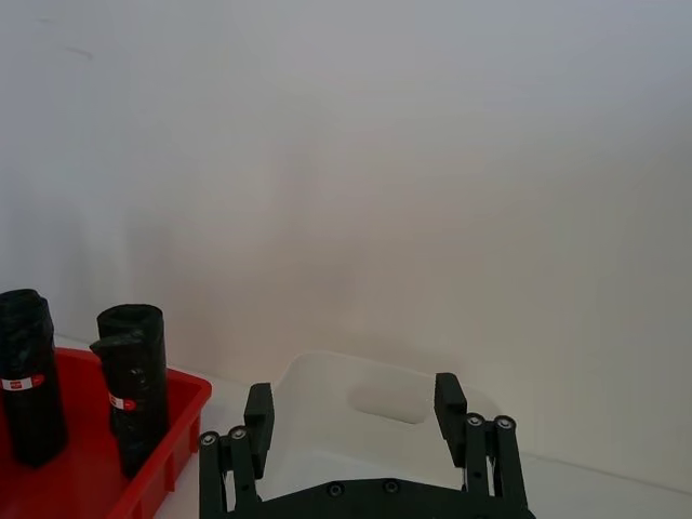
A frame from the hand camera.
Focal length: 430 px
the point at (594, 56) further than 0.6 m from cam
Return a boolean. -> False
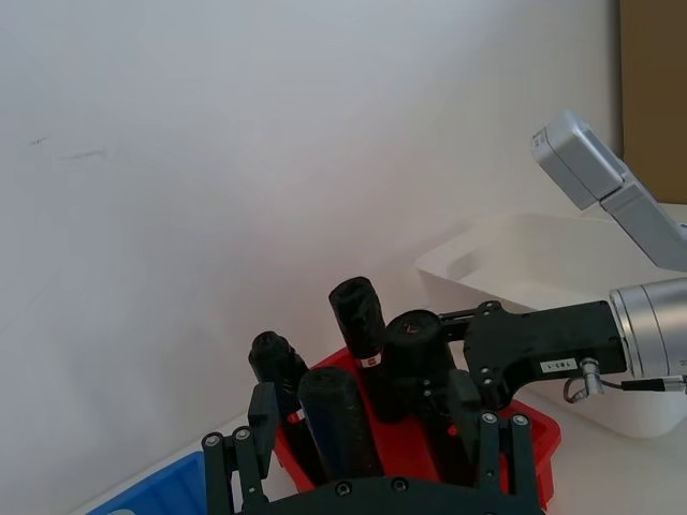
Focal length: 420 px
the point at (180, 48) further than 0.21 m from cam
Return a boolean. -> True
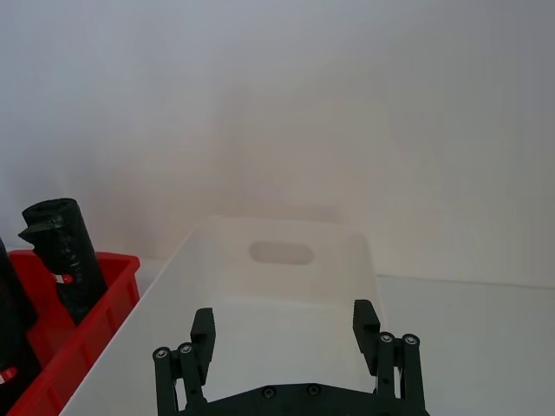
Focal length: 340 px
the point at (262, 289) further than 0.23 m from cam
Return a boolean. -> True
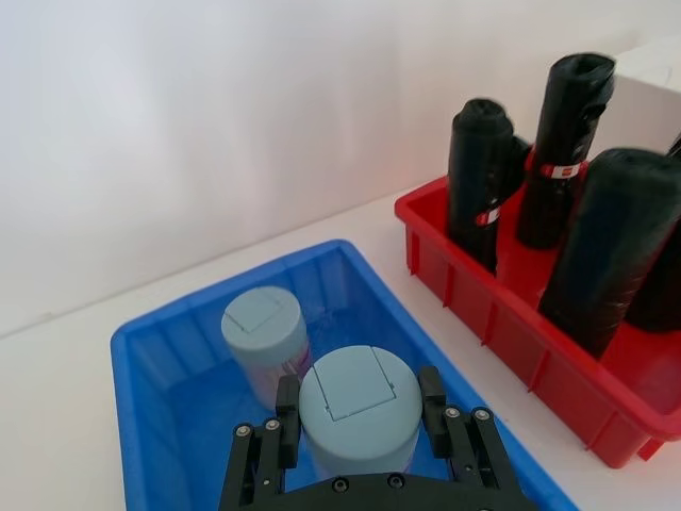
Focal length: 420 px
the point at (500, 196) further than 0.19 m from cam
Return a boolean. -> True
